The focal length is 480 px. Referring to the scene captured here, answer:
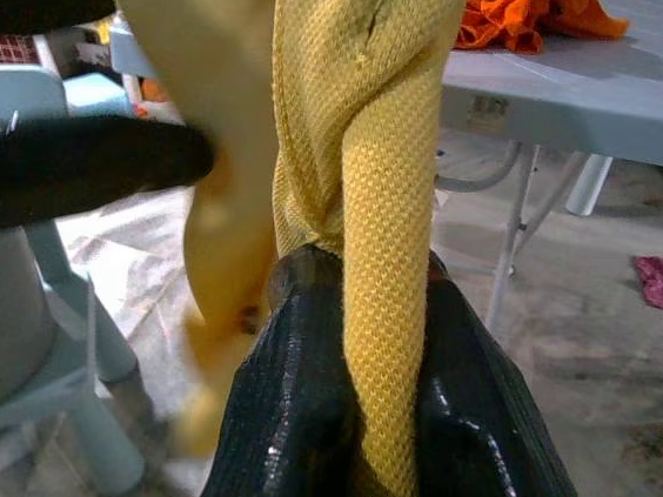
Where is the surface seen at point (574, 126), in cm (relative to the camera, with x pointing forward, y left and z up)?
(41.9, -21.2, 10.7)

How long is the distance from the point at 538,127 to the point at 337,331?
0.423 metres

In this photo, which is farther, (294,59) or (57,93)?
(57,93)

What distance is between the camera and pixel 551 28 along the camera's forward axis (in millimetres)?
593

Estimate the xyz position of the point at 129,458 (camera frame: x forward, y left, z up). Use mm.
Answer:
(832, 353, -367)

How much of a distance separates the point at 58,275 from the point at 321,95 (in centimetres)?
91.4

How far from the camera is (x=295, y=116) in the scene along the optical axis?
7.1cm

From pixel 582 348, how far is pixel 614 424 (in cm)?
20.0

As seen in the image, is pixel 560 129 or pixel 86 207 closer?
pixel 86 207

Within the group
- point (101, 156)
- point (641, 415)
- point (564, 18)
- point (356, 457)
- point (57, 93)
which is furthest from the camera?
point (641, 415)

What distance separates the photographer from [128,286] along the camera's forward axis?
120.8cm

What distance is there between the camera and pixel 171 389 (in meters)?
0.993

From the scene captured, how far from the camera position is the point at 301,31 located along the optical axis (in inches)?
2.55

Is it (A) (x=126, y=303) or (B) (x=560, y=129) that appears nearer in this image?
(B) (x=560, y=129)

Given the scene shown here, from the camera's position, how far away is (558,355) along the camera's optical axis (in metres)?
1.107

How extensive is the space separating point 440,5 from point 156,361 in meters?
1.095

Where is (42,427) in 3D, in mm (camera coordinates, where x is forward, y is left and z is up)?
(922, 561, -347)

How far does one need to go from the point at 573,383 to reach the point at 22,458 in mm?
1113

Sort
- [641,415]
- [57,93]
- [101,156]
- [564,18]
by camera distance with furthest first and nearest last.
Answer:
[641,415] → [57,93] → [564,18] → [101,156]

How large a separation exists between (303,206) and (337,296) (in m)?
0.017

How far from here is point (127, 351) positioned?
1004 millimetres

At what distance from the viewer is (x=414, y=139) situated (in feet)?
0.199

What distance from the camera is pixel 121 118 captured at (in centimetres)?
12.0
